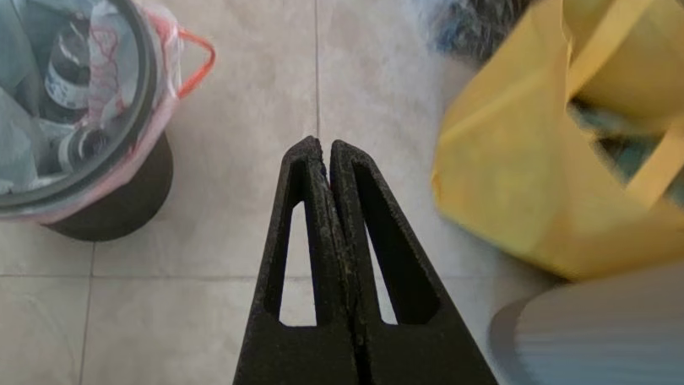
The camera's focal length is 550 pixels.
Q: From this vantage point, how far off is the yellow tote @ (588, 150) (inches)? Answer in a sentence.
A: The range from the camera to the yellow tote @ (588, 150) is 18 in.
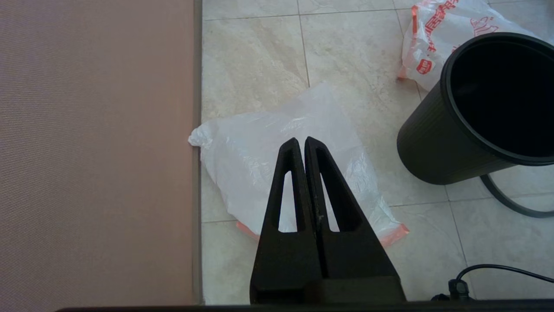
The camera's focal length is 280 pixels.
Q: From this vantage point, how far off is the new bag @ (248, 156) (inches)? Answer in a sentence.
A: The range from the camera to the new bag @ (248, 156) is 22 in.
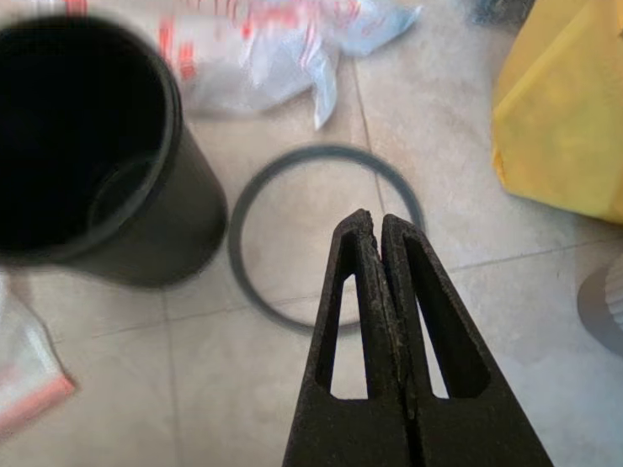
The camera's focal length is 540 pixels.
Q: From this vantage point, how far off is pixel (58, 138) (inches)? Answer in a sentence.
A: The range from the camera to pixel (58, 138) is 26 in.
